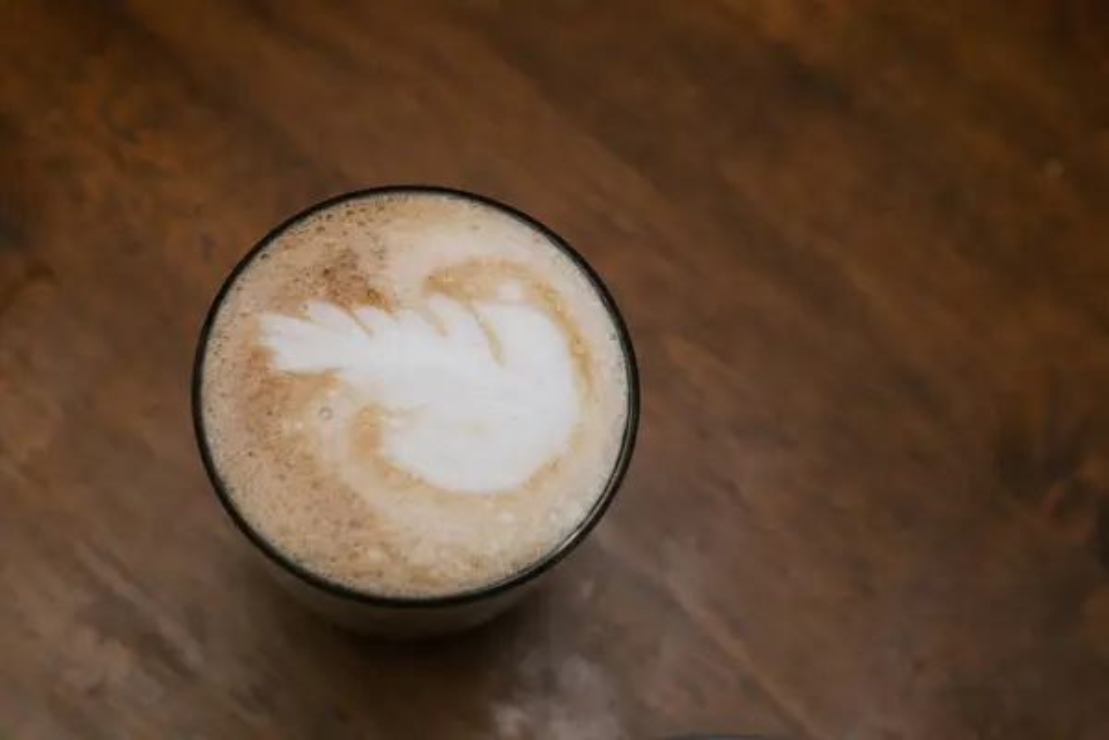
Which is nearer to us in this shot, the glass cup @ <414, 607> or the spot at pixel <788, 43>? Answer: glass cup @ <414, 607>
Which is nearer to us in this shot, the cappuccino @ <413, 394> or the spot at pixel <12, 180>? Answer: cappuccino @ <413, 394>
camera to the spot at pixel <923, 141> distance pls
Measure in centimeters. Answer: 50.4
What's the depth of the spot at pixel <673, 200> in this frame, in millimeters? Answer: 490
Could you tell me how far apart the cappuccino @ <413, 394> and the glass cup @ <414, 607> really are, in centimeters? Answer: 4.1
